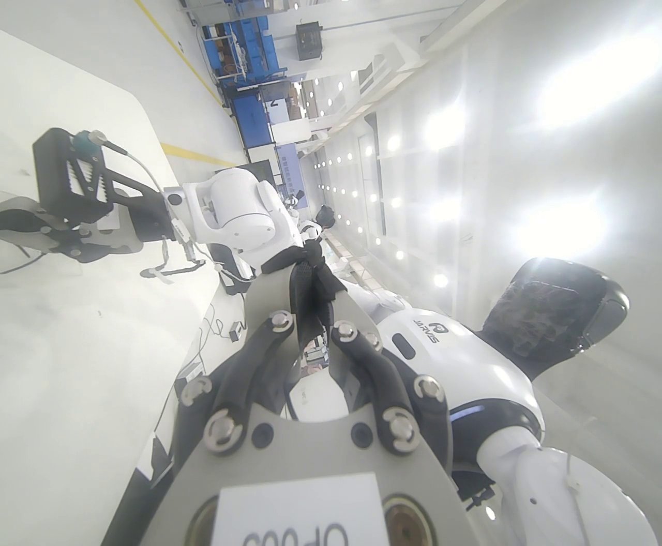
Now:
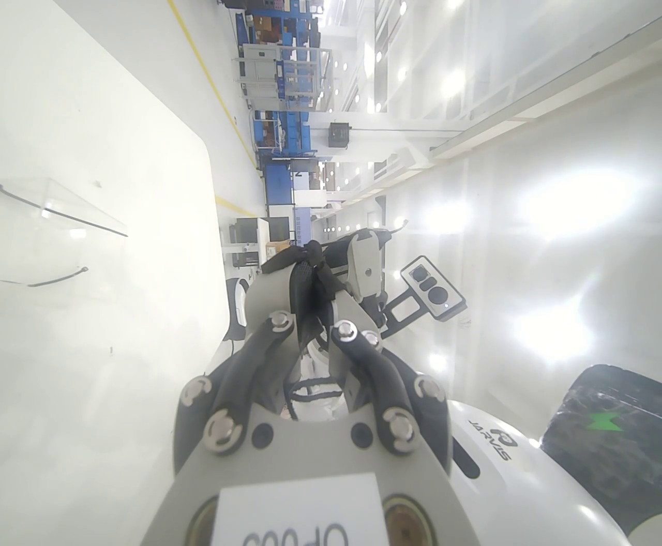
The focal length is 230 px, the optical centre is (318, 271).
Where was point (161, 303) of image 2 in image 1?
[136, 270]
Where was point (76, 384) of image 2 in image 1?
[76, 340]
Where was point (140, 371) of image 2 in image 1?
[133, 325]
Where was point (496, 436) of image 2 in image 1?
[432, 328]
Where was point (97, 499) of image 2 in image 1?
[127, 410]
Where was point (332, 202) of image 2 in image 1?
[318, 132]
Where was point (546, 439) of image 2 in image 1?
[485, 325]
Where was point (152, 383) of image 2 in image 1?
[149, 333]
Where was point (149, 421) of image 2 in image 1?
[156, 360]
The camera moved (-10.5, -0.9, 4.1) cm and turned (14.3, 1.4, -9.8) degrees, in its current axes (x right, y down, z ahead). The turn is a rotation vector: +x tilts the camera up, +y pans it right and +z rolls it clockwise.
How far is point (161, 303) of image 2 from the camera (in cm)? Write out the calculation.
Same point in image 1: (136, 270)
Lens distortion: small
With the camera's turn undone = (136, 270) rotated by (-14.3, -1.4, 9.8) degrees = (122, 296)
Disparity in x = 122 - 161 = -39 px
Pixels from centre = 122 - 318 = -196 px
Depth = (focal length * move right - pixels from centre * move ahead) / disparity = (230 * (-10.5) - (-196) * 4.1) / (-39) = (-2415 - (-803.6)) / (-39) = -1611.4 / (-39) = 41.3 cm
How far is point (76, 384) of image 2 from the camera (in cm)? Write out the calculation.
Same point in image 1: (76, 340)
Lens distortion: small
With the camera's turn undone = (76, 340) rotated by (-14.3, -1.4, 9.8) degrees = (26, 361)
Disparity in x = 26 - 76 = -50 px
Pixels from centre = 26 - 318 = -292 px
Depth = (focal length * move right - pixels from centre * move ahead) / disparity = (230 * (-10.5) - (-292) * 4.1) / (-50) = (-2415 - (-1197.2)) / (-50) = -1217.8 / (-50) = 24.4 cm
